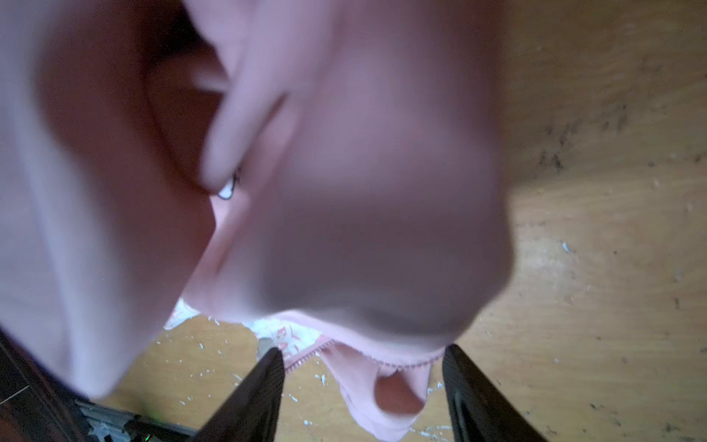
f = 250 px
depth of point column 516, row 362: 16.8 cm.
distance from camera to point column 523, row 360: 16.6 cm.
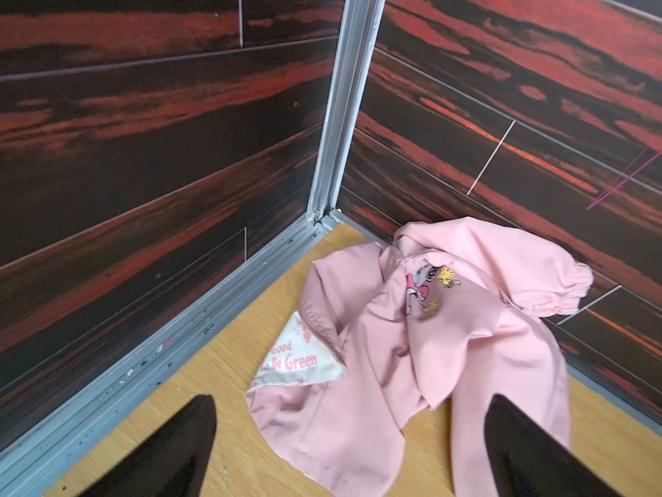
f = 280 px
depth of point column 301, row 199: 55.4 cm.
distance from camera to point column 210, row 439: 8.8 cm.
